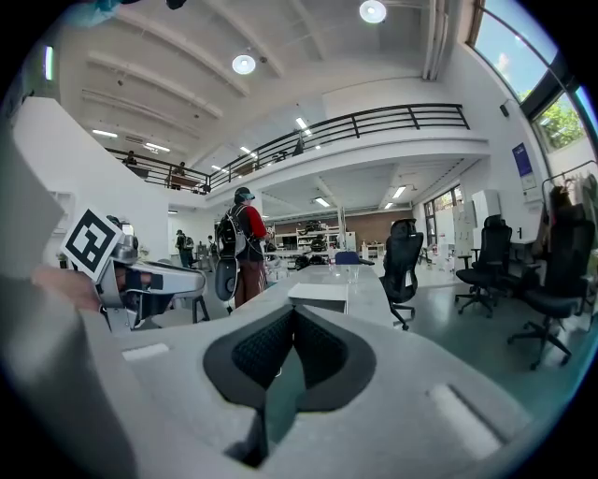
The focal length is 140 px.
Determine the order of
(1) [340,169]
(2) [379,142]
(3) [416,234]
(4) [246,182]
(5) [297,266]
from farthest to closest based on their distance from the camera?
1. (4) [246,182]
2. (5) [297,266]
3. (1) [340,169]
4. (2) [379,142]
5. (3) [416,234]

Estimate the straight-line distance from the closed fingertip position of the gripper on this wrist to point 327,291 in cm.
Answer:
51.2

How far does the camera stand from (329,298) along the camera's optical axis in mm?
501

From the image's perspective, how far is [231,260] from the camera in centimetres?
137.8

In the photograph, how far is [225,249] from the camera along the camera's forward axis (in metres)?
1.434

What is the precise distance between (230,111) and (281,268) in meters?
6.049

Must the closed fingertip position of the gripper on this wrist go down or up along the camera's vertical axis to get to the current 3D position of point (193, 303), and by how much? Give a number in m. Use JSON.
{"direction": "down", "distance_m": 0.465}

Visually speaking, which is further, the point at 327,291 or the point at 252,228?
the point at 252,228

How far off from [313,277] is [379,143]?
2584 mm

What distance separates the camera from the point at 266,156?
3.501 meters

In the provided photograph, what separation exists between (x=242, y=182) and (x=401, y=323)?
4311 millimetres

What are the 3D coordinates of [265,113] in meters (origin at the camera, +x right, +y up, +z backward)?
(-1.001, 3.948, -3.632)

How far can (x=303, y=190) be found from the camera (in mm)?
4309

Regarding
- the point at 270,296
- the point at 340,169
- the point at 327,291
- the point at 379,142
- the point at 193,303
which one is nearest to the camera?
the point at 327,291

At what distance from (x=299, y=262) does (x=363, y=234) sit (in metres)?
3.418

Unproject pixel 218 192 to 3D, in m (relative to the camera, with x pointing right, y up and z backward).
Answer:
(-2.537, 1.436, -4.098)

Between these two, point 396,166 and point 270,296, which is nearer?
point 270,296

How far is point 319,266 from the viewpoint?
1506mm

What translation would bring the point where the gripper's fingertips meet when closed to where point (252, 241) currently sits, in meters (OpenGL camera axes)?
(-0.472, 0.000, -1.379)

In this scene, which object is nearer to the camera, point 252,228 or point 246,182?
point 252,228

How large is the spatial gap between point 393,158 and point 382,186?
2176mm

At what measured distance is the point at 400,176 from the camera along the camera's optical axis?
3.237 meters

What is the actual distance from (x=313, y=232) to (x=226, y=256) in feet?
5.896

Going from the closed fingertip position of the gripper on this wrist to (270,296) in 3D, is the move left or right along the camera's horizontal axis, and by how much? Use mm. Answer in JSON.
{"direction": "left", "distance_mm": 142}

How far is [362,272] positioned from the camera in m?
1.068

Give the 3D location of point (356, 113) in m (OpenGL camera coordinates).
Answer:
(1.290, 2.680, -2.363)

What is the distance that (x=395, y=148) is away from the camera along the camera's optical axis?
1974 millimetres
